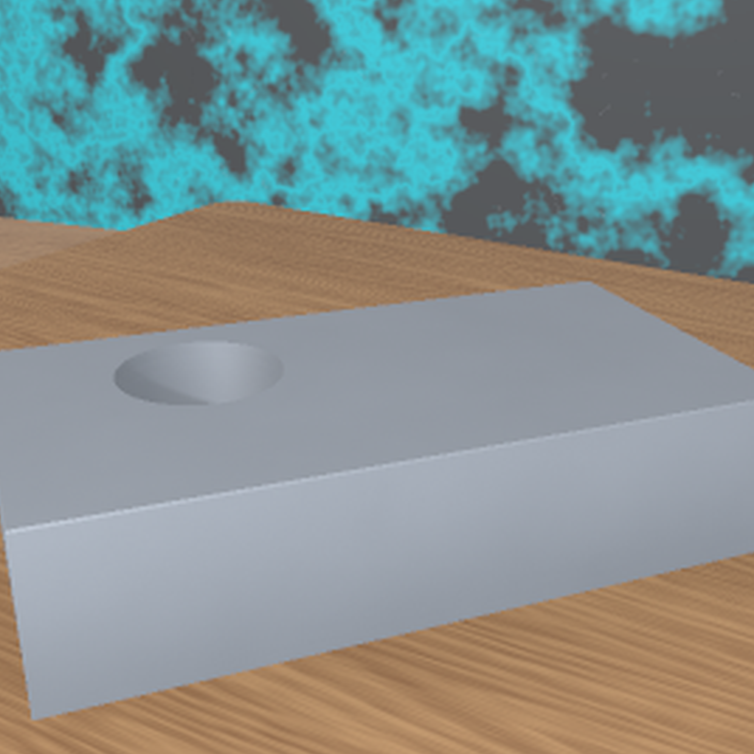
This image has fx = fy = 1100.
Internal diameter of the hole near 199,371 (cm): 4.0cm
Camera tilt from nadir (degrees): 68°
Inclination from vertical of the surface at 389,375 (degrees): 90°
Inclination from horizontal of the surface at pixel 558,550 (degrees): 90°
